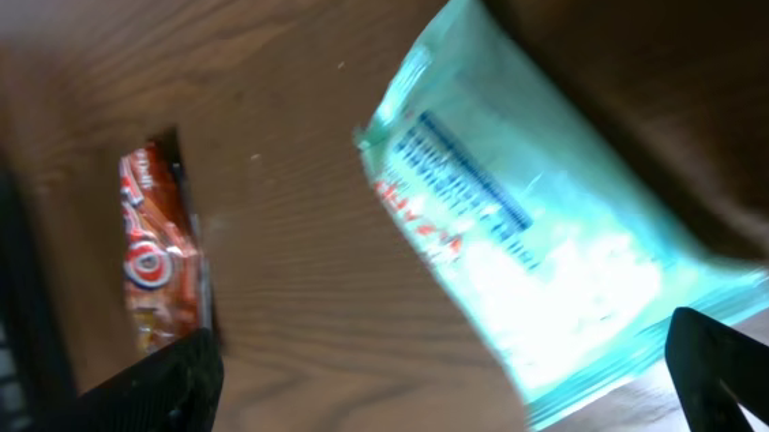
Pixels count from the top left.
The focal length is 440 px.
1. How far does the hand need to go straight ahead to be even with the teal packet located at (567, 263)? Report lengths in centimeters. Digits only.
3.7
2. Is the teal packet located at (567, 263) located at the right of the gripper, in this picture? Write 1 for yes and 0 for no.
1
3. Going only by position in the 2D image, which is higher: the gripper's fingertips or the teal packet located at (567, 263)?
the teal packet located at (567, 263)
